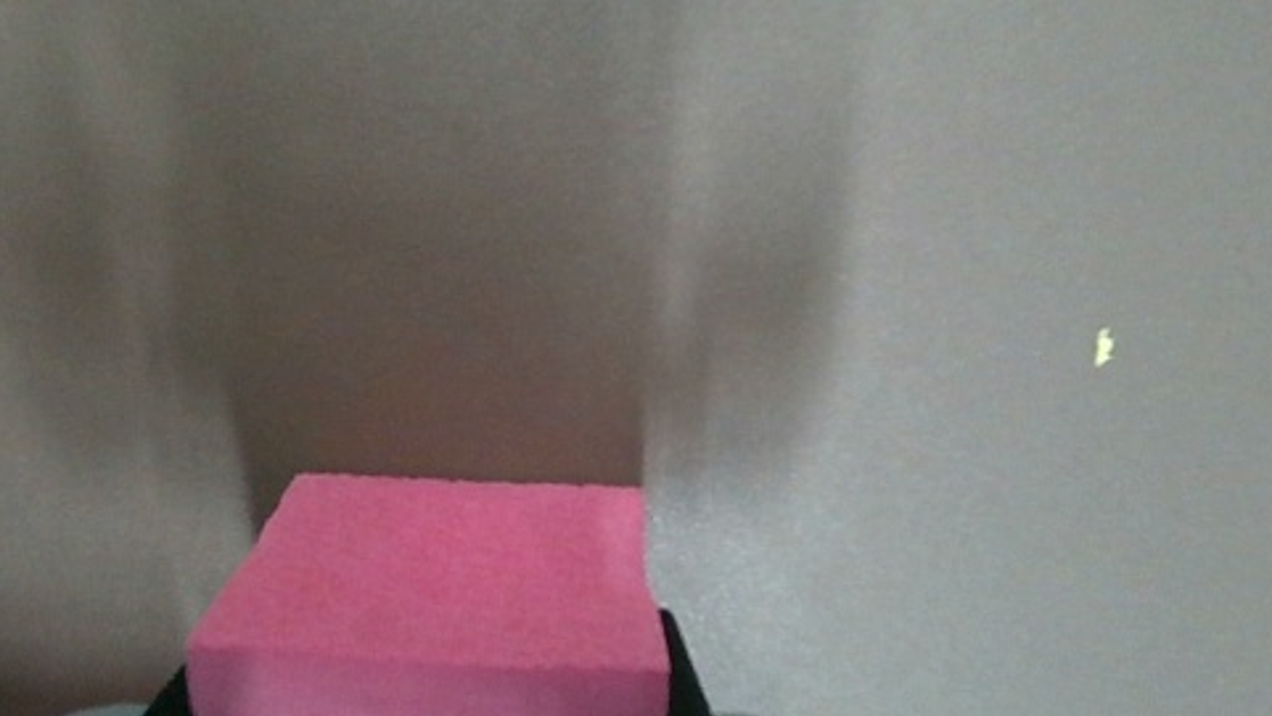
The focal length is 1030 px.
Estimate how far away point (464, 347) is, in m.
0.169
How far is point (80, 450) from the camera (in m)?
0.178
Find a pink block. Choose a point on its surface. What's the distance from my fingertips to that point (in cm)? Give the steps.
Where the fingertips would meet: at (449, 691), depth: about 16.4 cm
Pink block: at (432, 669), depth: about 12.0 cm
Forward = object depth - fingertip depth = 12.0 - 16.4 = -4.4 cm
Right of the fingertips: about 0.1 cm
Down from the fingertips: about -2.0 cm
Total distance = sqrt(forward^2 + right^2 + down^2) = sqrt((-4.4)^2 + 0.1^2 + (-2.0)^2) = 4.8 cm
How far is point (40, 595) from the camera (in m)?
0.185
